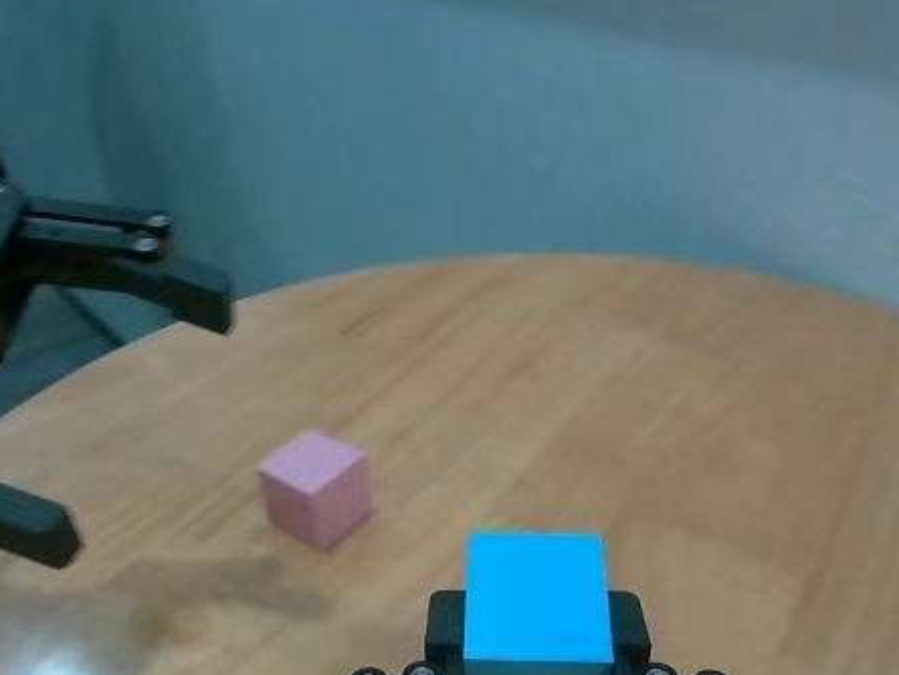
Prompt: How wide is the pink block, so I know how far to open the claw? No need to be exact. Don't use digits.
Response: four centimetres

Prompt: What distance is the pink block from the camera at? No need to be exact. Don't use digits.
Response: thirty centimetres

